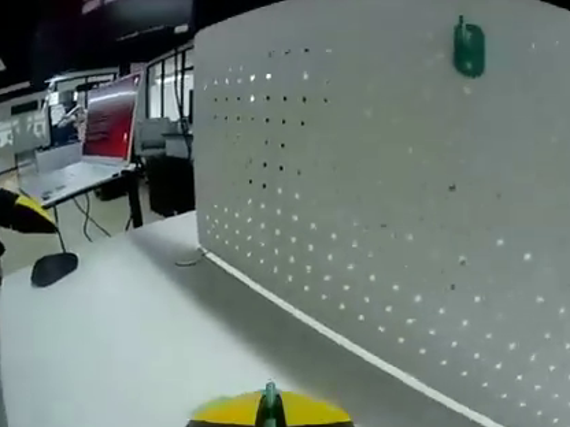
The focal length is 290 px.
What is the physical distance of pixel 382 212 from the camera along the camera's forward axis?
0.24 metres

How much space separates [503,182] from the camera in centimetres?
16.7

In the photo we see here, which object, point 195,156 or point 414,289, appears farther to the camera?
point 195,156

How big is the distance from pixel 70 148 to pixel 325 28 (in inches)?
171.04

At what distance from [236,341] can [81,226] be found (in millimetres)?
2718

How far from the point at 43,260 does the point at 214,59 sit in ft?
1.42

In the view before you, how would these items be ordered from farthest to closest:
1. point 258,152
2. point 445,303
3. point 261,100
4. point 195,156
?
1. point 195,156
2. point 258,152
3. point 261,100
4. point 445,303

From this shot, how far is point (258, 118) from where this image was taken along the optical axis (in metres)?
0.32

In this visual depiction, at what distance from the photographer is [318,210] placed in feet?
0.97

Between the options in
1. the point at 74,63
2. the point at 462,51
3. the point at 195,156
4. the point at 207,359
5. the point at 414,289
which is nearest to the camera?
the point at 462,51

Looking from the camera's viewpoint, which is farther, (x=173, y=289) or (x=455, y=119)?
(x=173, y=289)

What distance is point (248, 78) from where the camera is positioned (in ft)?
1.04

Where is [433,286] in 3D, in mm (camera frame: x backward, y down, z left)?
(-222, 59, -130)

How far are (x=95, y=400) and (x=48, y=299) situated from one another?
0.753 feet

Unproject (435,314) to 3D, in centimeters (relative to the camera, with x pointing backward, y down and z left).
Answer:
(-22.5, 8.5, -13.7)

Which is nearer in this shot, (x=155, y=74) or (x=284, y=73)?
(x=284, y=73)

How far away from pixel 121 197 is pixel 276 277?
11.290 feet

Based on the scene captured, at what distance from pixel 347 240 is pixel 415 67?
0.567 ft

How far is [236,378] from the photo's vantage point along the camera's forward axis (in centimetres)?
25.5

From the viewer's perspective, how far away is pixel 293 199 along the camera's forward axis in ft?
1.03

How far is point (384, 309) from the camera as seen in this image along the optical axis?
0.863 feet

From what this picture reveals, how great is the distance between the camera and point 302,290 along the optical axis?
339 millimetres

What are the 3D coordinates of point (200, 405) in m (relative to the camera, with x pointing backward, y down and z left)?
(-0.218, 0.177, 0.078)
